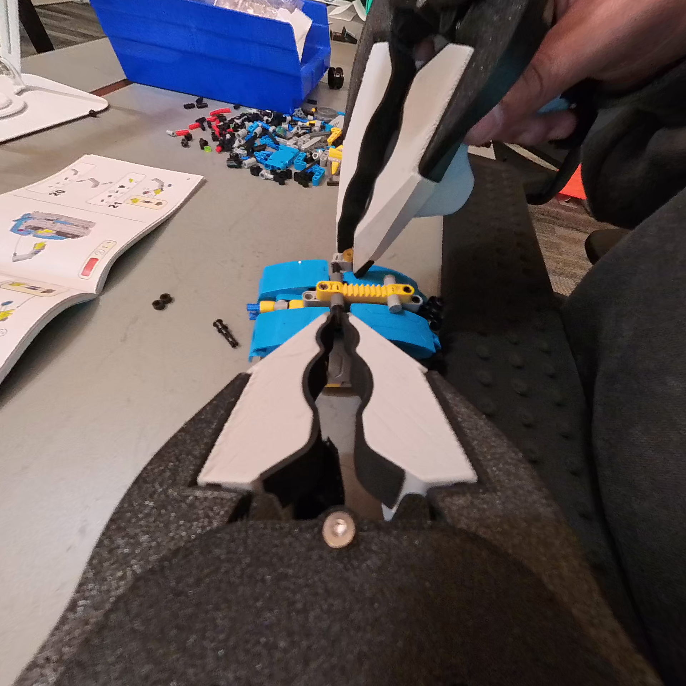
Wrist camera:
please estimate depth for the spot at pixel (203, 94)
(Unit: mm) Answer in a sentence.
The estimated depth of the spot at pixel (203, 94) from the camera is 447mm.
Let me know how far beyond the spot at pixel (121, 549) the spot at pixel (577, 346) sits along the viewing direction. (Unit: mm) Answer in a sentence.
The camera's distance to the spot at pixel (577, 346) is greater than its distance to the spot at pixel (121, 549) by 163mm.
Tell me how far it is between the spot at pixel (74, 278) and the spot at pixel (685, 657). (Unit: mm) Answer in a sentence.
The actual distance between the spot at pixel (74, 278) and the spot at pixel (685, 657) is close to 388mm.
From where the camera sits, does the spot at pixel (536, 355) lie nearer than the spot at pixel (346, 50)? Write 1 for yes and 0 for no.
1
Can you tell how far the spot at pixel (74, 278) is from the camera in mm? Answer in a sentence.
The distance from the camera to the spot at pixel (74, 278) is 212mm.
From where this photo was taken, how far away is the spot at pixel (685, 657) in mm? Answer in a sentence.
From where the picture was taken, the spot at pixel (685, 657) is about 114mm away.
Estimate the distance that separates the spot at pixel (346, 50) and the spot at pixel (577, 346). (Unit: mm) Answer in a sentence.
From the spot at pixel (346, 50) to the spot at pixel (577, 346) it is 938mm.
